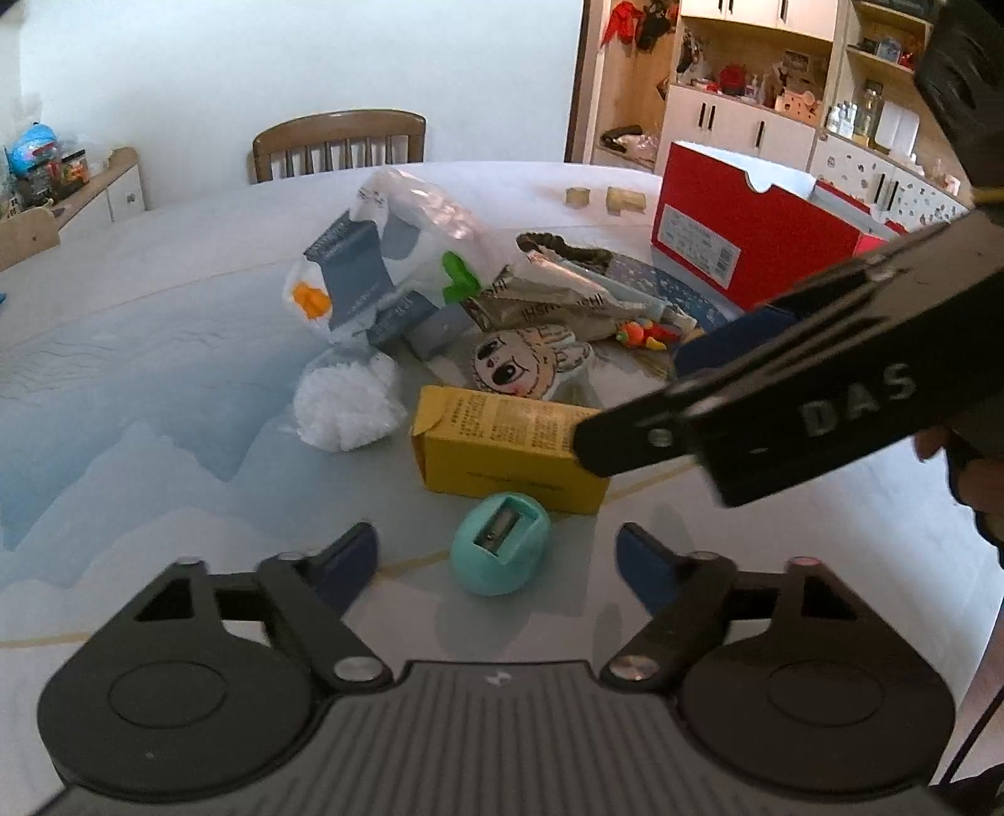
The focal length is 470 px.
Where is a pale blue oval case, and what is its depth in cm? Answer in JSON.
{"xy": [500, 542], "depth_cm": 14.6}
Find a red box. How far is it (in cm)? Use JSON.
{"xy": [751, 225], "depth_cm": 31.3}
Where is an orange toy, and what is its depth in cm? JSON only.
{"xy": [315, 301], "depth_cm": 23.4}
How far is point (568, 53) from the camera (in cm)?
113.5
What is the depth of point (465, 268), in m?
0.205
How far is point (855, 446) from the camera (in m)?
0.065
